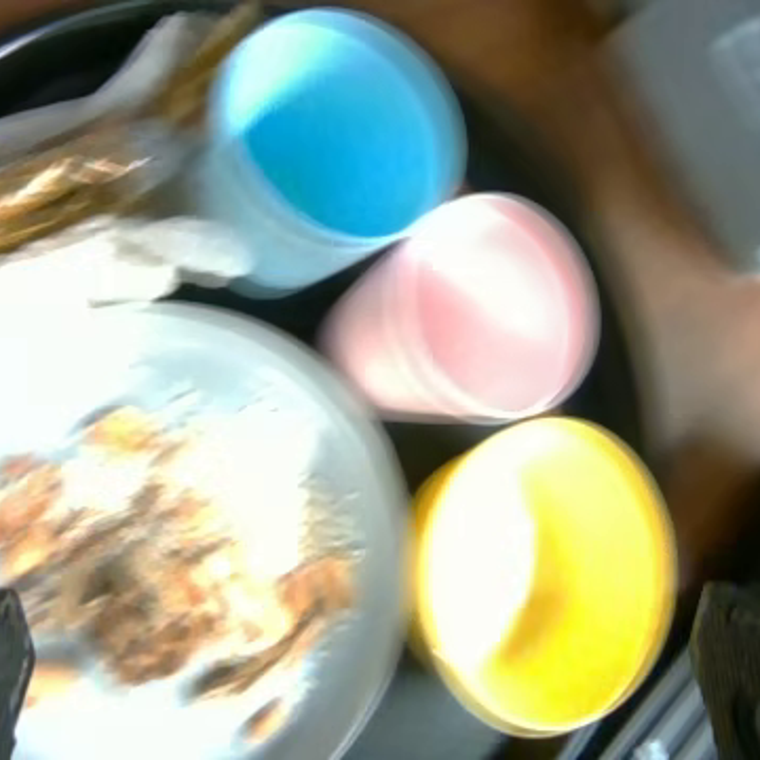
end effector advance needed to reach the pink cup at x=461, y=330 = 7.9 inches
Wrist camera up/down from the gripper's centerline toward the shallow black tray at x=39, y=70 = up
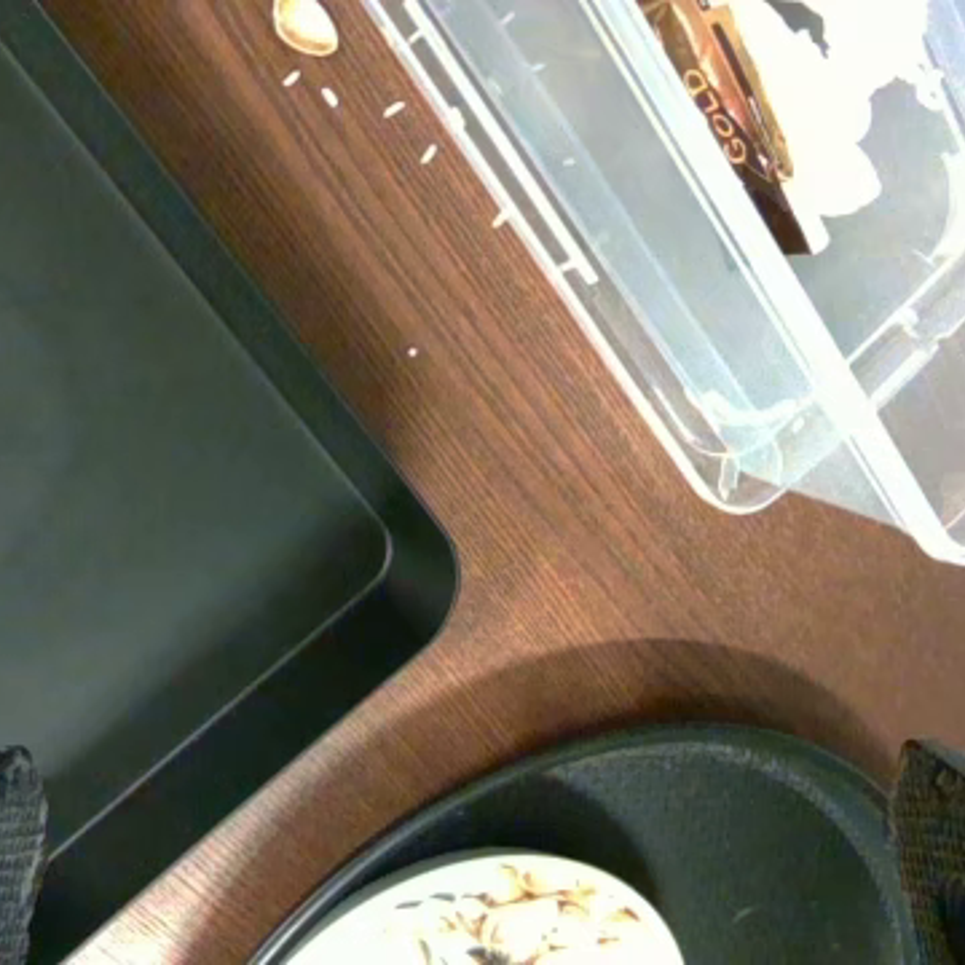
end effector advance needed to reach the shallow black tray at x=22, y=513 = 5.8 inches
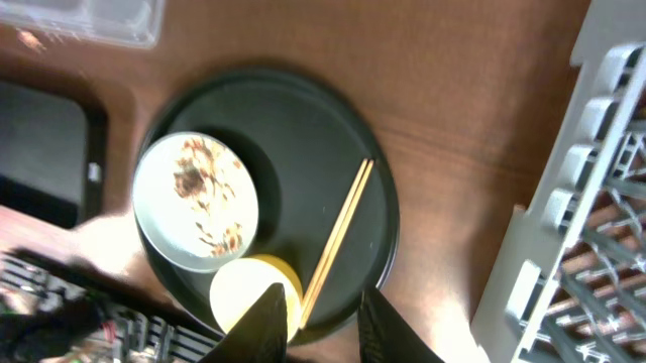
end effector advance needed to reach the chopstick at x=341, y=223 = 10.8 inches
